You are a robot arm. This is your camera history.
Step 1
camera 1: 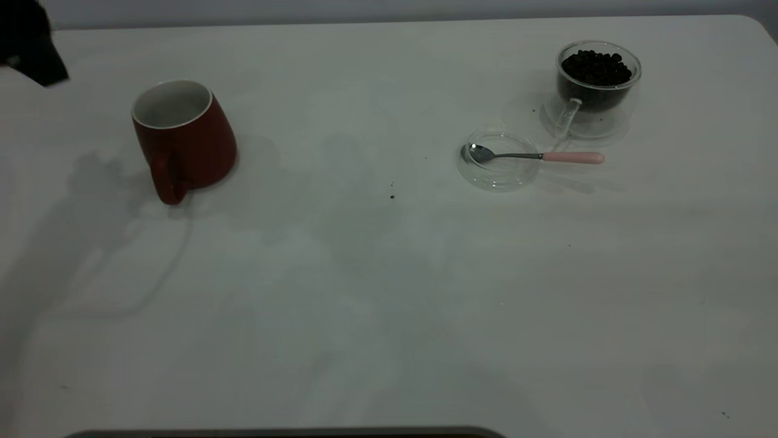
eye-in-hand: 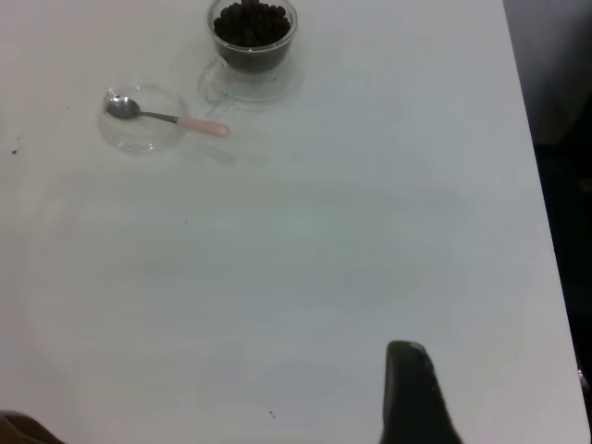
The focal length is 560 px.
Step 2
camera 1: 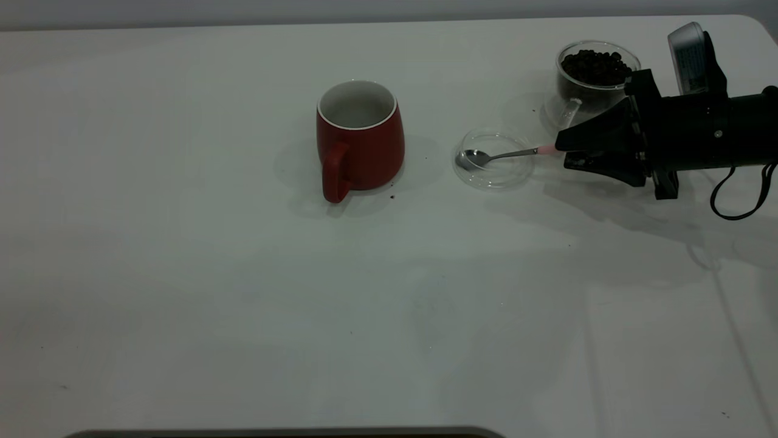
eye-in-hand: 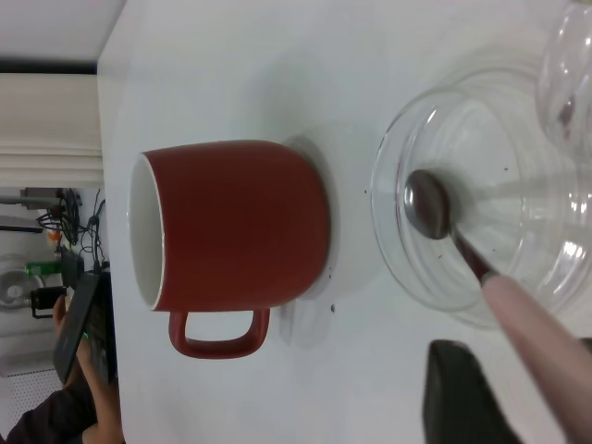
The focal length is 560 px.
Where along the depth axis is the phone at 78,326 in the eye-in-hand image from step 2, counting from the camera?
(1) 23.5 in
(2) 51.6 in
2
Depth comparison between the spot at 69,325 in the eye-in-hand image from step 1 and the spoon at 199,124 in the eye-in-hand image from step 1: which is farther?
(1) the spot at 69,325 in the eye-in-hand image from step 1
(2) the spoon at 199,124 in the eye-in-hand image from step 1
2
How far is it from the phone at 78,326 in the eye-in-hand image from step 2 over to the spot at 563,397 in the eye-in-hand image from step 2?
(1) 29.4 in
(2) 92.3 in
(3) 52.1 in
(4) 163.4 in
3
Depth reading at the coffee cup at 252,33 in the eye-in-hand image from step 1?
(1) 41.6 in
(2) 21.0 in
2
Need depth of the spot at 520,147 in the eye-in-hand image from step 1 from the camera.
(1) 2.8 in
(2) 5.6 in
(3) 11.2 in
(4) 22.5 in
4
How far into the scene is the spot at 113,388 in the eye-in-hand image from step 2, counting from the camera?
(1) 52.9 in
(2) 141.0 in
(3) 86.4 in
1
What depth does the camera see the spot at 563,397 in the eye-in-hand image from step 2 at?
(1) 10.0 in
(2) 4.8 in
2
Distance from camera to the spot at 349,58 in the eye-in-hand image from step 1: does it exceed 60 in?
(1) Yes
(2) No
2
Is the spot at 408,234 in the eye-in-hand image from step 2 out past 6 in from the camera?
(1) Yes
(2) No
1
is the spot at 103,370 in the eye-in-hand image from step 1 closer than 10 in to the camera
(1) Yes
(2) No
2
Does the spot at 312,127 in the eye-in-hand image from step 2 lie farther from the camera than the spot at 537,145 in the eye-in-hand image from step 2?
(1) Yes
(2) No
1
